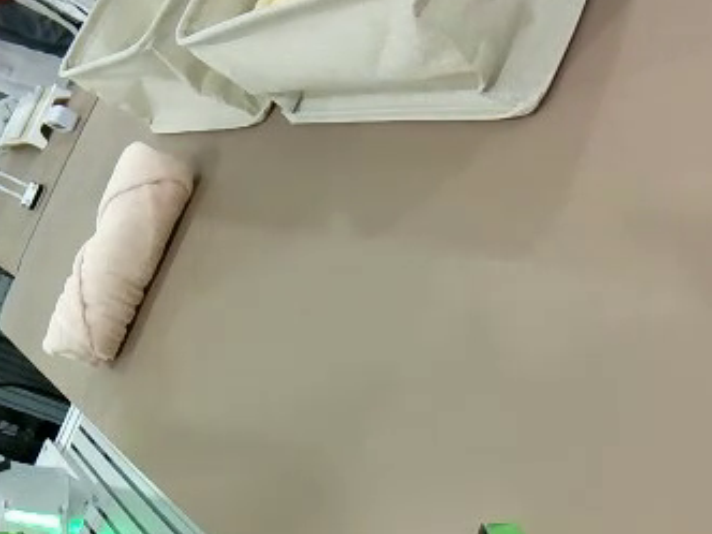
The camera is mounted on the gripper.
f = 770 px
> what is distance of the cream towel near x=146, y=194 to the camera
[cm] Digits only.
68.9
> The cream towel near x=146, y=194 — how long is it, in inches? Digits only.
8.2
